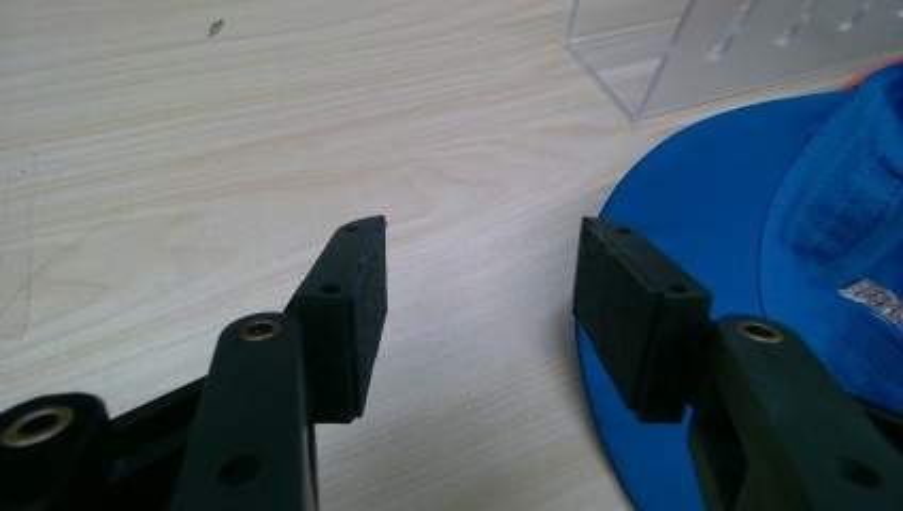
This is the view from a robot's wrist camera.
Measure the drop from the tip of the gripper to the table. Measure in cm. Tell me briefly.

To bring its tips level with the table, the hand must descend 4.8cm.

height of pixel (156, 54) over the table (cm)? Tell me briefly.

Relative to the table, the height of pixel (156, 54) is 0.0cm.

